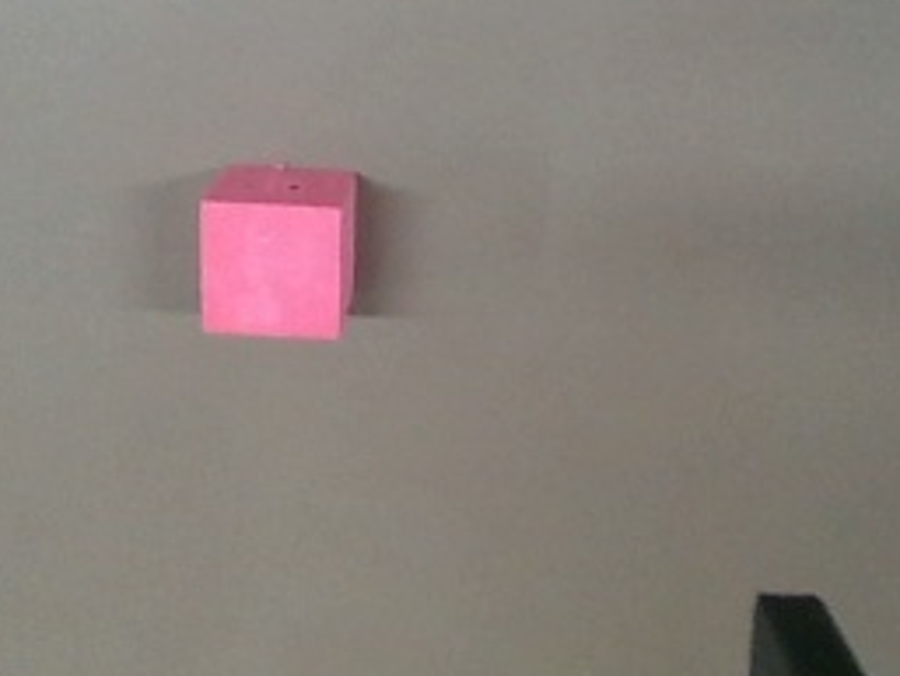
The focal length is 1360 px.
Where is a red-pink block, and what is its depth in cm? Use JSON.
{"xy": [281, 253], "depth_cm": 57.3}
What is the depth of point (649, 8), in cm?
60.2
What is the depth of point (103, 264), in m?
0.638
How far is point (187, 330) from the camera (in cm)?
64.5
